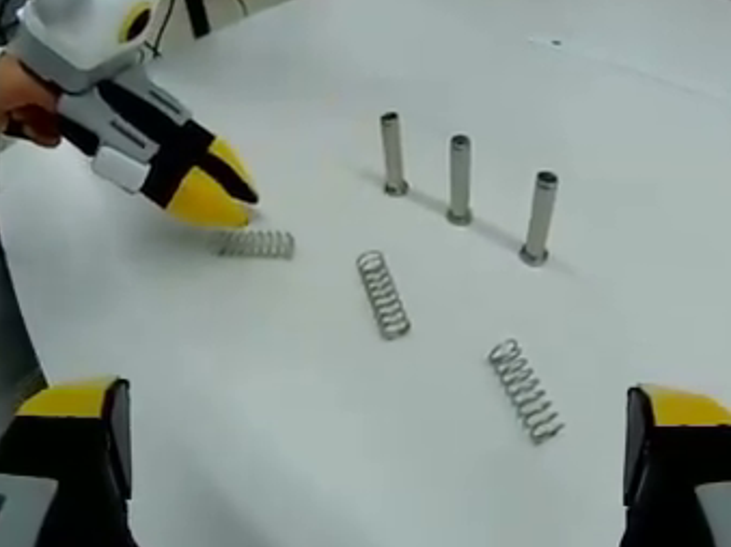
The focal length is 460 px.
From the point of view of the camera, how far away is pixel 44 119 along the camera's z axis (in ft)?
0.721

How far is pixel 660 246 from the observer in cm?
24.6

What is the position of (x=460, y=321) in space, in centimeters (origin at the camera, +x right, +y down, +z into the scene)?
(4.9, 2.6, 23.5)

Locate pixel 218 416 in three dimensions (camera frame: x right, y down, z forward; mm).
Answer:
(-72, 74, 213)

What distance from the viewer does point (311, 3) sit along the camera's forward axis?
0.677m

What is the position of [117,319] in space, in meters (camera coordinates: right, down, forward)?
(-0.155, 0.035, 0.259)

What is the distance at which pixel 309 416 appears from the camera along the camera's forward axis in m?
0.210

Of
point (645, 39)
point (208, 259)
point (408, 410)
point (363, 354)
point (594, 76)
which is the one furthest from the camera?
point (645, 39)

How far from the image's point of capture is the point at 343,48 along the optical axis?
19.81 inches

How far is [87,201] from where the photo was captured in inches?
13.74

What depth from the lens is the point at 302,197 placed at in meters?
0.319

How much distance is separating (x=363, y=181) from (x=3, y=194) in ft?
1.318

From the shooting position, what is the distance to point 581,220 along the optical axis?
0.271 m

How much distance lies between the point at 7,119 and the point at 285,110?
25.7 cm

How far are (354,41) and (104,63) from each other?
14.93 inches

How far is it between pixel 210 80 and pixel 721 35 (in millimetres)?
754

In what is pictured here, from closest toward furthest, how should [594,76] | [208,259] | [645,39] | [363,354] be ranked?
[363,354] → [208,259] → [594,76] → [645,39]

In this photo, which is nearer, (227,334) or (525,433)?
(525,433)

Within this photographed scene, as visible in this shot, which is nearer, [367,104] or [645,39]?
[367,104]

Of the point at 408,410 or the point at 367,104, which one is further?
the point at 367,104

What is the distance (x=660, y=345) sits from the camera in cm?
20.4

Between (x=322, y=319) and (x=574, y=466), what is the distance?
0.149m

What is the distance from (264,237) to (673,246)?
26.7cm
